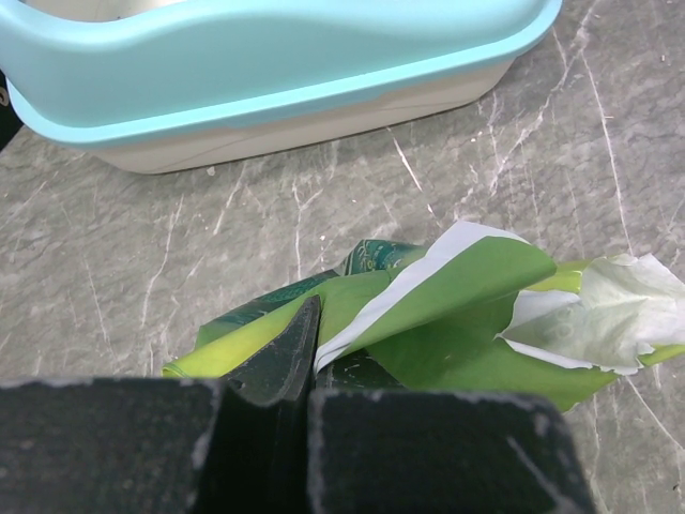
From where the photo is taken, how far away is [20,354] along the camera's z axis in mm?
370

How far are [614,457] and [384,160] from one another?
30.7 centimetres

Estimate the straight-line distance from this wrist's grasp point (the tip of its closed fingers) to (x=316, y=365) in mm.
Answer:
61

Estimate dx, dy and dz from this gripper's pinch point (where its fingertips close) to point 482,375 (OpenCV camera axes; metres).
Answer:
(0.058, 0.025, 0.005)

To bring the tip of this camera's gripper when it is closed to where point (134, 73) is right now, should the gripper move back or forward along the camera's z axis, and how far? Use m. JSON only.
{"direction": "forward", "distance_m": 0.139}

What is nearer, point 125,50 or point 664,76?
point 125,50

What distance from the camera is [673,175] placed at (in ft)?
1.23

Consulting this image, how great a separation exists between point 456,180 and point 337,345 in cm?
32.5

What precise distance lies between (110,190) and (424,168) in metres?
0.31

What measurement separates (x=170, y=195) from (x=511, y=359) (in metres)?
0.36

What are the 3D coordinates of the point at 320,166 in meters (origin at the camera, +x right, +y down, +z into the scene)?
(-0.020, -0.091, 0.407)

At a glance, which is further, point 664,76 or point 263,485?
point 664,76

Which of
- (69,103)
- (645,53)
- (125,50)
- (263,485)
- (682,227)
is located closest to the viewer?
(263,485)

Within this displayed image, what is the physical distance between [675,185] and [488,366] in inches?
13.61

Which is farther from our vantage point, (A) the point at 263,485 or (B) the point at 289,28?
(B) the point at 289,28

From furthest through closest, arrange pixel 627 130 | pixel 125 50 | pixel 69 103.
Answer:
pixel 627 130 > pixel 69 103 > pixel 125 50

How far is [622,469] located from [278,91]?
1.251ft

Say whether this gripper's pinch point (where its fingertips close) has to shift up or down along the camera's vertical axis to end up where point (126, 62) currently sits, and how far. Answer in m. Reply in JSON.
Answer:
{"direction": "up", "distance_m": 0.151}

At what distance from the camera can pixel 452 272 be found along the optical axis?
113 mm

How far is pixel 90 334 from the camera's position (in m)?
0.37

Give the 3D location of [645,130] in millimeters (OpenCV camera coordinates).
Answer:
(289, -123, 393)

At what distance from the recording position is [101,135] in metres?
0.32

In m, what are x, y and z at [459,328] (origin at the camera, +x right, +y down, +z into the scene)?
(0.042, 0.024, 0.149)

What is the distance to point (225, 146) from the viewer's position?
0.38 meters

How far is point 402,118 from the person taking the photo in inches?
15.76

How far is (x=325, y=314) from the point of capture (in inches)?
5.02

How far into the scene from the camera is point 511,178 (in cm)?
38.7
